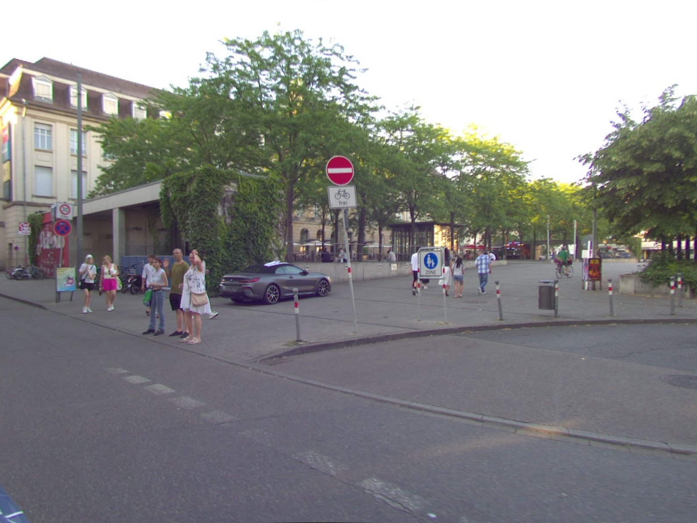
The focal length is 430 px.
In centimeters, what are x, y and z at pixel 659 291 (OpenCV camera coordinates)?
(1050, 99, 1536)

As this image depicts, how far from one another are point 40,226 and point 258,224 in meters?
25.4

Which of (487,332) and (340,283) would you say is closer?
(487,332)

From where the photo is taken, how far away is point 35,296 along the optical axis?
18716 mm

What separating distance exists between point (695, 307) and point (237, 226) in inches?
611

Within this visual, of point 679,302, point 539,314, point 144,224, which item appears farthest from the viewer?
point 144,224

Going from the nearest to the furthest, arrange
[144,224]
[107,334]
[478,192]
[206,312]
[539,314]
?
1. [206,312]
2. [107,334]
3. [539,314]
4. [144,224]
5. [478,192]

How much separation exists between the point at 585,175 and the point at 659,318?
9.79 m

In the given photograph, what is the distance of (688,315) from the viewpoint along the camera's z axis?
11541 millimetres

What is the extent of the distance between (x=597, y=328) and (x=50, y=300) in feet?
60.8

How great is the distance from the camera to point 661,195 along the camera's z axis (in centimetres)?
1600

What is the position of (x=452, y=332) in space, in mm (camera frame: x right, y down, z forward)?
(2231, 1483, 9545)

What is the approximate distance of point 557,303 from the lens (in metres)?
11.2

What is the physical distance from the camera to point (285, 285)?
14942 millimetres

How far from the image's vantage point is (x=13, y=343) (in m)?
8.02

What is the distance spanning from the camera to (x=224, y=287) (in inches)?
568

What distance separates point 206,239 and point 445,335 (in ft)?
35.7

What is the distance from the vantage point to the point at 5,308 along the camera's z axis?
576 inches

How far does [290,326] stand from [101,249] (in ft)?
87.0

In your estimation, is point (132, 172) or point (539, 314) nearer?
point (539, 314)

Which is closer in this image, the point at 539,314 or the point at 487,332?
the point at 487,332

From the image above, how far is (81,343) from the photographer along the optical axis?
27.1 ft

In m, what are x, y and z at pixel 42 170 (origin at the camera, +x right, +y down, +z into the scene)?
(-33.06, -9.53, 45.05)
